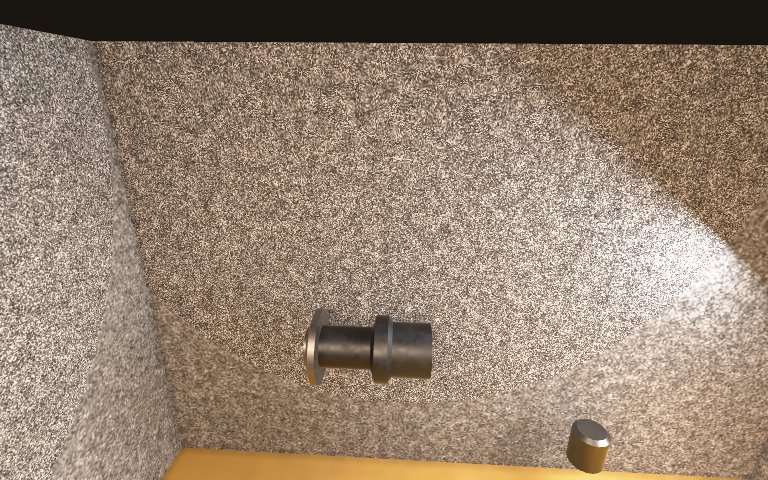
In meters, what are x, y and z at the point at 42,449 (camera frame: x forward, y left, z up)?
(1.510, 1.336, -0.820)

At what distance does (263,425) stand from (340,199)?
1538mm

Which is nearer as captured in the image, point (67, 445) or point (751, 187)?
point (67, 445)

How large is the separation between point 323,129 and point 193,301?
1191 millimetres

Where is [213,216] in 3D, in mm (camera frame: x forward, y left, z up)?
(1938, 856, 118)

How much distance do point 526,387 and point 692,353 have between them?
34.54 inches

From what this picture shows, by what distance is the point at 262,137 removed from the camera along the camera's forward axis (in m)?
1.792

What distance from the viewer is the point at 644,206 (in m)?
1.805

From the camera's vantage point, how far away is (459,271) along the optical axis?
6.457 ft

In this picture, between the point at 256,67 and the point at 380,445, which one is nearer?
the point at 256,67

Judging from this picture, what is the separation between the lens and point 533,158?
5.770 ft

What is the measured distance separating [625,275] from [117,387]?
2.581 meters

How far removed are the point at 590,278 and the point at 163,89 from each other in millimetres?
2224

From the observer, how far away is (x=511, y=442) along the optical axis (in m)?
2.330

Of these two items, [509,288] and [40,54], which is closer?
[40,54]

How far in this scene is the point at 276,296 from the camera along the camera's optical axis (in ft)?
6.808

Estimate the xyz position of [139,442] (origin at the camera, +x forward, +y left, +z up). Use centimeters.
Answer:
(208.0, 131.8, -109.1)

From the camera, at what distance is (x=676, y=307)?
197.1cm

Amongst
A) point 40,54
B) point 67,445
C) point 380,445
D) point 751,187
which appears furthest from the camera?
point 380,445

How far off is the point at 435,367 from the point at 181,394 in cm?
154.4

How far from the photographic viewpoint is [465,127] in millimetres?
1729

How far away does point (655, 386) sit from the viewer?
214.0 cm

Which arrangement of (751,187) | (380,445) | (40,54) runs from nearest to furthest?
(40,54), (751,187), (380,445)
